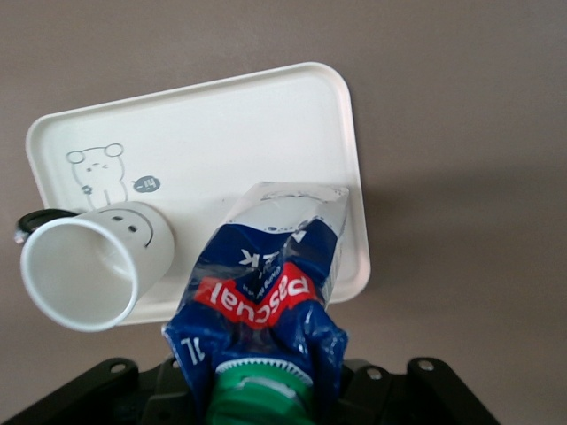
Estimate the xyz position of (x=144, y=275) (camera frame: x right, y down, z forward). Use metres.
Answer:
(-0.115, 0.051, 0.278)

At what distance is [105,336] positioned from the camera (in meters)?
0.382

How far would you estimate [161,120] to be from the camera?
31.8 centimetres

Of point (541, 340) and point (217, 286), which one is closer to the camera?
point (217, 286)

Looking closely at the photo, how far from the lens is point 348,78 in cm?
29.6

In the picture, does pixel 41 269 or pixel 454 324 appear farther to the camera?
pixel 454 324

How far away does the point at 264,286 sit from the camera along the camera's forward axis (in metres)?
0.134

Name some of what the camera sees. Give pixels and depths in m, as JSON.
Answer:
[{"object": "carton", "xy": [267, 291], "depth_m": 0.131}]

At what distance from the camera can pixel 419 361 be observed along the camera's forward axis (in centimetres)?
10.6

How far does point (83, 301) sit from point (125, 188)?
4.38 inches

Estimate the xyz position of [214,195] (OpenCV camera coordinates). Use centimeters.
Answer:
(-6.8, -1.8, 33.0)

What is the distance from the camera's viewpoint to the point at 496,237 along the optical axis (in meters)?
0.316

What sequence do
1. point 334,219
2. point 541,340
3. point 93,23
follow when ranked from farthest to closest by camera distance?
1. point 541,340
2. point 93,23
3. point 334,219

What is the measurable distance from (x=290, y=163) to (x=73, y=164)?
215 mm

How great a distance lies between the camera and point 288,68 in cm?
29.2

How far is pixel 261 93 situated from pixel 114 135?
0.147 m

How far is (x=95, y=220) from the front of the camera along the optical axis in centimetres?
26.4

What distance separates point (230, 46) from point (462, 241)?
276 millimetres
